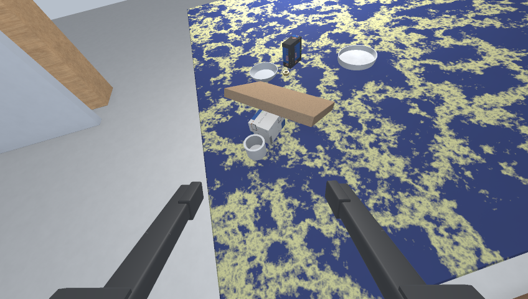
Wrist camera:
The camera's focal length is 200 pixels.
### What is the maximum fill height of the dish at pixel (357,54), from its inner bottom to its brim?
Around 1cm

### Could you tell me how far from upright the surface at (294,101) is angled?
Around 61 degrees

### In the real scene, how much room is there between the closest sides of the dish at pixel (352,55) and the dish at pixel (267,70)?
Around 14cm

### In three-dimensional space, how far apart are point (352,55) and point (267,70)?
Around 21cm

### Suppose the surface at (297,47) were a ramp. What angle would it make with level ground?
Around 90 degrees

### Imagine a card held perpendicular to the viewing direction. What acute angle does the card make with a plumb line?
Around 54 degrees

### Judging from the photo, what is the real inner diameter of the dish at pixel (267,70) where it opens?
Around 6cm

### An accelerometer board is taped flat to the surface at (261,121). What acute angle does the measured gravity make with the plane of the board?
Around 90 degrees

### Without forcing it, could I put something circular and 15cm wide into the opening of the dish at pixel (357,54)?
No

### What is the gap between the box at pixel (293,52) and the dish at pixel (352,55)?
Around 9cm

